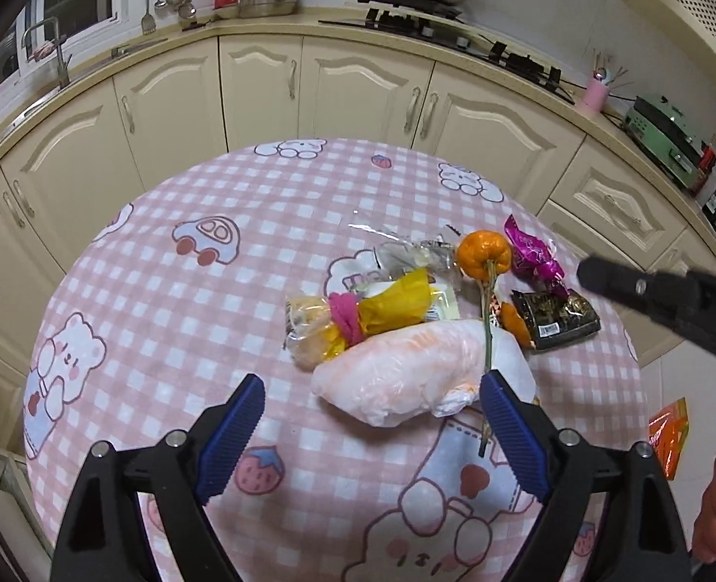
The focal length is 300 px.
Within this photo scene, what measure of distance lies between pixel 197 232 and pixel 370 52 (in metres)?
0.712

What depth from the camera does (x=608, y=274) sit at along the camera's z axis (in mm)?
104

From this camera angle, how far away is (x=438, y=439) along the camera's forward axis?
0.156 metres

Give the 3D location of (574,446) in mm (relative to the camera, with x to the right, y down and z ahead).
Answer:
(61, 44, 60)

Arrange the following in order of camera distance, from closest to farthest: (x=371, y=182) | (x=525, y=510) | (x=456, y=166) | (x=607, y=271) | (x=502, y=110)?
(x=607, y=271) < (x=525, y=510) < (x=371, y=182) < (x=456, y=166) < (x=502, y=110)

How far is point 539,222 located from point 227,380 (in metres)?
0.337

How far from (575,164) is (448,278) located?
656 millimetres

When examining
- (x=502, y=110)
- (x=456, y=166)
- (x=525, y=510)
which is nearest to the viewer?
(x=525, y=510)

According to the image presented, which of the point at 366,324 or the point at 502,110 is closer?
the point at 366,324

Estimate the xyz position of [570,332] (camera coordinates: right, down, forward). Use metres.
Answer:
(0.174, 0.033, 0.200)

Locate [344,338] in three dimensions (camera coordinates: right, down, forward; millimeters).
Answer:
(-8, 26, 164)

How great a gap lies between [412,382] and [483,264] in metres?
0.107

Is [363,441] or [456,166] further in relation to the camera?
[456,166]

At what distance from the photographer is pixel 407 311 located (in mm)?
153

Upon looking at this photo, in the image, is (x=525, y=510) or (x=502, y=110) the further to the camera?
(x=502, y=110)

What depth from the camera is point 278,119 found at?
0.907 m

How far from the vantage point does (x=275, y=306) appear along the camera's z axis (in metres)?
0.194

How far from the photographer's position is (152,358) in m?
0.160

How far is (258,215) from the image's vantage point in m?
0.237

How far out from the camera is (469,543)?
0.389ft

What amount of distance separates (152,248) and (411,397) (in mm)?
228

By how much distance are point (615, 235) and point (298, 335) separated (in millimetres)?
880

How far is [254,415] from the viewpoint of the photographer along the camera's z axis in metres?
0.103
